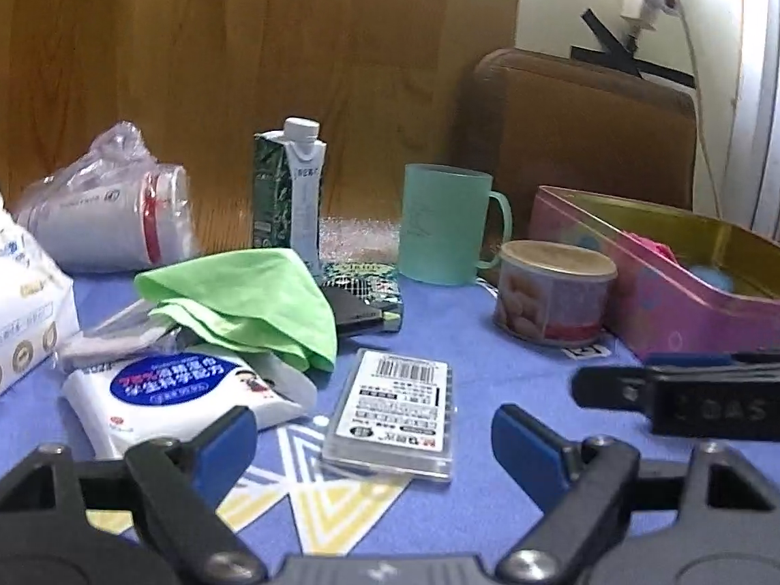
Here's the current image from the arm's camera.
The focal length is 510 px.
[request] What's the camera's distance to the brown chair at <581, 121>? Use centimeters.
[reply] The camera is 51cm from the brown chair at <581, 121>.
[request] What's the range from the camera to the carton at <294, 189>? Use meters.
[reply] Its depth is about 0.39m.
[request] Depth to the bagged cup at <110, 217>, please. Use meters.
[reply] Somewhere near 0.36m.
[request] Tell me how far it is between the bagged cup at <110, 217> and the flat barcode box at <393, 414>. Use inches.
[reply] They're about 11in apart.
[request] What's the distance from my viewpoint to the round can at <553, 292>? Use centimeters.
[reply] Roughly 32cm from the viewpoint.
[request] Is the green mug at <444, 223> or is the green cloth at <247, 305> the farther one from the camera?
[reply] The green mug lies farther out.
